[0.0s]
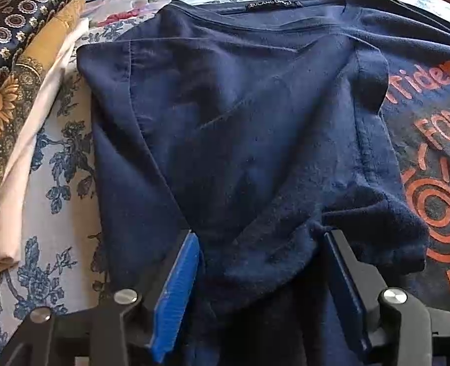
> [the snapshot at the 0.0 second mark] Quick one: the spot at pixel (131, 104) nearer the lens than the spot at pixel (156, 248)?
No.
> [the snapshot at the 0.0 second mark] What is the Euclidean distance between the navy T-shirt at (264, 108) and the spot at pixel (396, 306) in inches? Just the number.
4.6
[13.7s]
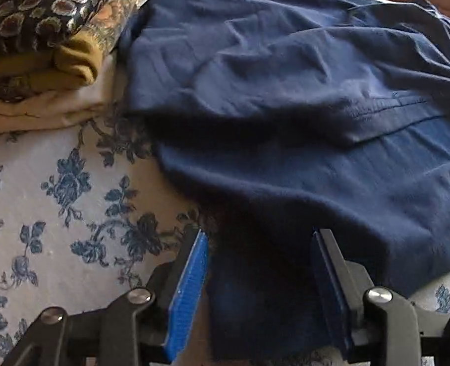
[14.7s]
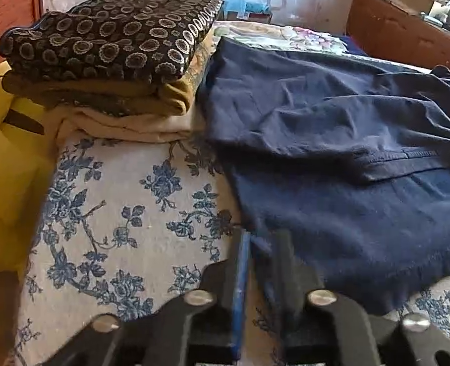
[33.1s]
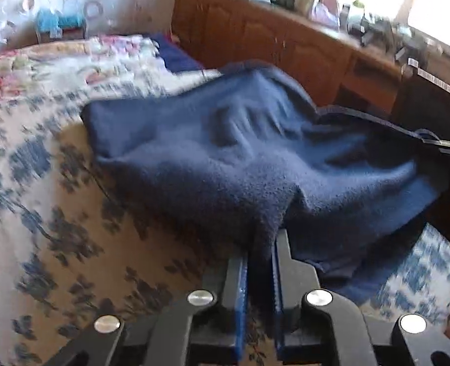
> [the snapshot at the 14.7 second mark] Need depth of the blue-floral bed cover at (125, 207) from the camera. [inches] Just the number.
8.2
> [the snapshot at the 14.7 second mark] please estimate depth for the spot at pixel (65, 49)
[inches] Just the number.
7.7
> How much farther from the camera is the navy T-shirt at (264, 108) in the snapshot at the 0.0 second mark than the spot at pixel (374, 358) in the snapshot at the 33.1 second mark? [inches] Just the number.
4.0
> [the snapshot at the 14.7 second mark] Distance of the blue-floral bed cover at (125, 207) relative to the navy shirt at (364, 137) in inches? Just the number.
8.9
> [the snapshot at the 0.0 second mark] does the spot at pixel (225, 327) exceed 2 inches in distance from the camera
Yes.
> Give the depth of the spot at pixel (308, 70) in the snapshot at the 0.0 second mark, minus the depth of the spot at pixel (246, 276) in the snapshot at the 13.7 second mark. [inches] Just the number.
1.9
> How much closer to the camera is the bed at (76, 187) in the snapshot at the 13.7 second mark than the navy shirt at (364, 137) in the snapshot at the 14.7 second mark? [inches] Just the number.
4.8
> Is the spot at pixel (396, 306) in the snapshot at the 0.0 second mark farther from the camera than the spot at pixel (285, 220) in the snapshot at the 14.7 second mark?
No.
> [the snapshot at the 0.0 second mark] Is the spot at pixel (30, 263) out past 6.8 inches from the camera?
No.
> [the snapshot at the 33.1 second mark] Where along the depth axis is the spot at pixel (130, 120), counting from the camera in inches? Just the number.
12.0
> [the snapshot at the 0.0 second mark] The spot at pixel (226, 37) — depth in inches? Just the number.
9.0
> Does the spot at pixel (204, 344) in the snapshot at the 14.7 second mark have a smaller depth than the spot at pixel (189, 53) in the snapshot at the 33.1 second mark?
Yes.
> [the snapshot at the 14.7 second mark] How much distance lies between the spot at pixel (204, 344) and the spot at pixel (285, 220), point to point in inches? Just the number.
5.6
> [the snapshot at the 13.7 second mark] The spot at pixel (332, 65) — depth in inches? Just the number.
8.1
